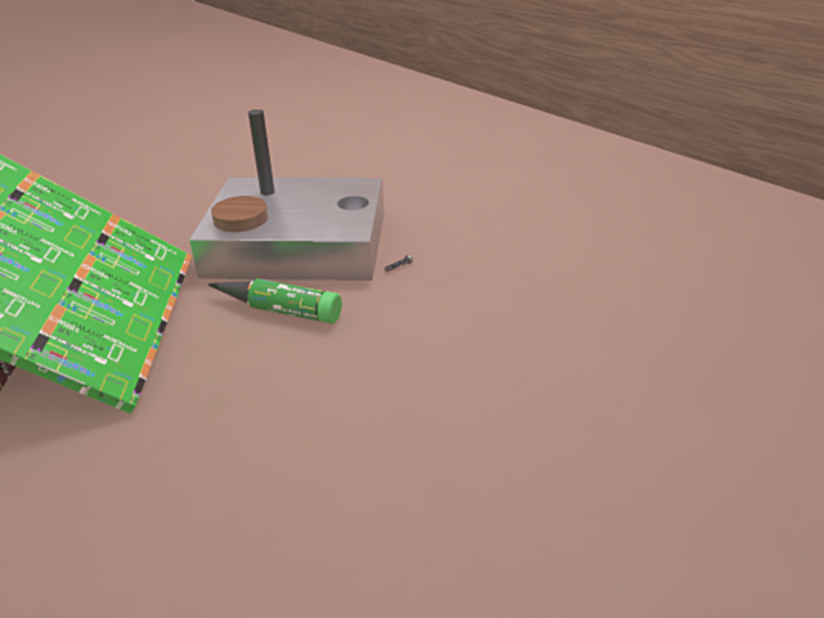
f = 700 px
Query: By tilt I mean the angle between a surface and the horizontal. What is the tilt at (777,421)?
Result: 0°
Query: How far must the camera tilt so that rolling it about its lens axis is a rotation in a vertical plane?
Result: 35°
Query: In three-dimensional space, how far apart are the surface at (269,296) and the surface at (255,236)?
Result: 5 cm
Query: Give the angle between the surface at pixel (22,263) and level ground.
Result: 37°
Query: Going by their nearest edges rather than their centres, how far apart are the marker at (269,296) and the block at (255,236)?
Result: 2 cm
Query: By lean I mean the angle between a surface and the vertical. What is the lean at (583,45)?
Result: 0°
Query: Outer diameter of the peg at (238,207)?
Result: 4 cm
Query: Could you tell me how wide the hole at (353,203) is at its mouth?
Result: 2 cm
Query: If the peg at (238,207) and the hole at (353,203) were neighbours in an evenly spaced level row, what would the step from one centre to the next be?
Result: 8 cm
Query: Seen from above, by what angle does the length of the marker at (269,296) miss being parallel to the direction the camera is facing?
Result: 70°
